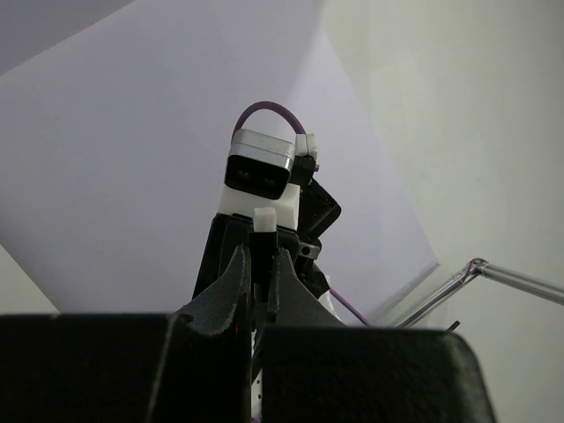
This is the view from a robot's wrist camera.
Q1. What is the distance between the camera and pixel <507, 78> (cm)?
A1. 110

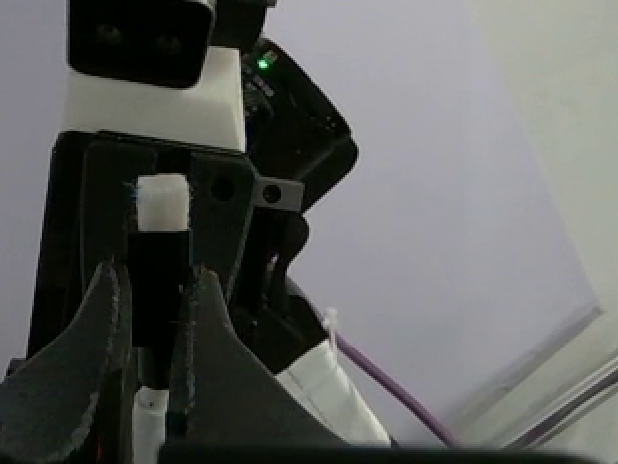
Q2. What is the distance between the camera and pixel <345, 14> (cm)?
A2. 89

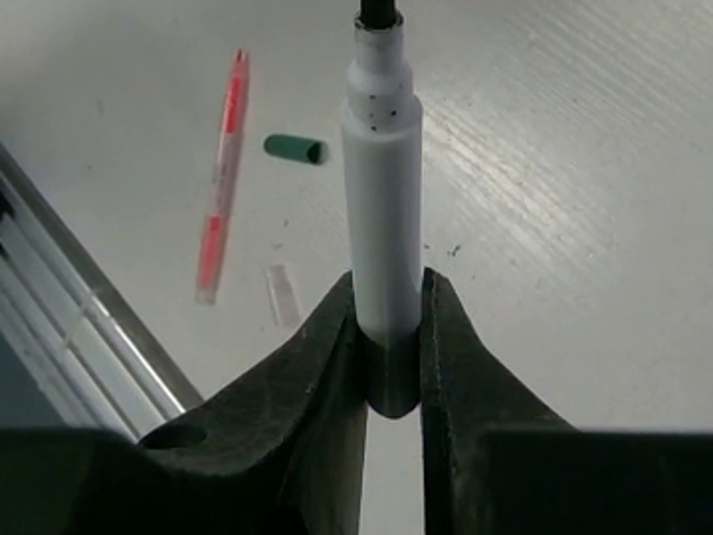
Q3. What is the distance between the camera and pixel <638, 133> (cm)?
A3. 31

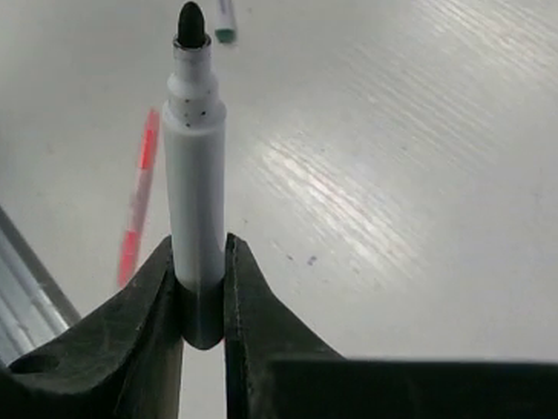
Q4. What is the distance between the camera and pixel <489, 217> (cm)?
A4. 33

